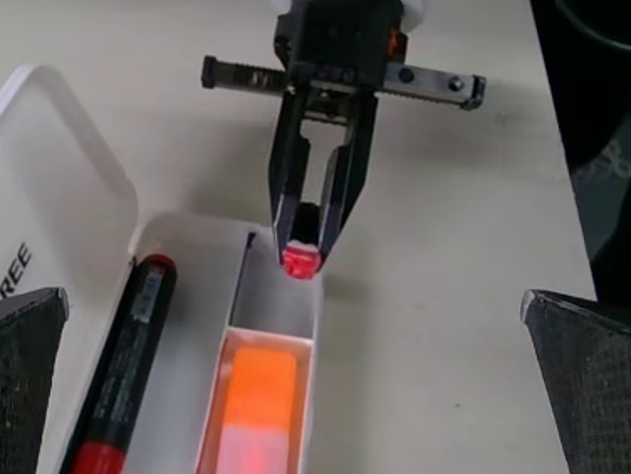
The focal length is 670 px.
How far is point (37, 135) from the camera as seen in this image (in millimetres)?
249

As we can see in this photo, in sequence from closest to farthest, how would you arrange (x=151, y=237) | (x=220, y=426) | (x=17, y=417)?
(x=17, y=417)
(x=220, y=426)
(x=151, y=237)

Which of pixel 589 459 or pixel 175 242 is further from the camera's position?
pixel 175 242

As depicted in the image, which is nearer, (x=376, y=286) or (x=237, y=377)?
(x=237, y=377)

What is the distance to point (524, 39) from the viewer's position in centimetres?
51.5

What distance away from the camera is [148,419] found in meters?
0.254

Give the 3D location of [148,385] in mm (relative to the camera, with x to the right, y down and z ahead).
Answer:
(-68, 61, 264)

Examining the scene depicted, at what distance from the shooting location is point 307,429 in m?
0.253

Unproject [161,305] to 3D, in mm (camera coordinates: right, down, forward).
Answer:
(-65, 29, 276)

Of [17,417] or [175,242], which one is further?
[175,242]

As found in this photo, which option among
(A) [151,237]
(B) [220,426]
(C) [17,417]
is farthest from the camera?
(A) [151,237]

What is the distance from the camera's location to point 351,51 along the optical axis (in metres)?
0.259

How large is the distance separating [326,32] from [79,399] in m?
0.168

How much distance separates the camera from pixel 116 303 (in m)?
0.278

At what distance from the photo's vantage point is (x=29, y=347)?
81 millimetres

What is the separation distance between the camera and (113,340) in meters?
0.257

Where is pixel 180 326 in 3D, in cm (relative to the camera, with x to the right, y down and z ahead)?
(-5.9, 4.0, 28.6)

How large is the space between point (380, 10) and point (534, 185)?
0.582ft

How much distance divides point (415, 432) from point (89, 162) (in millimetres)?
177

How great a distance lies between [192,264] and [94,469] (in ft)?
0.369

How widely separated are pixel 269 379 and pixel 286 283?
6.3cm

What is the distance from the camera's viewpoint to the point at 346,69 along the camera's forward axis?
10.21 inches

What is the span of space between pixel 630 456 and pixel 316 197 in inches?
10.83
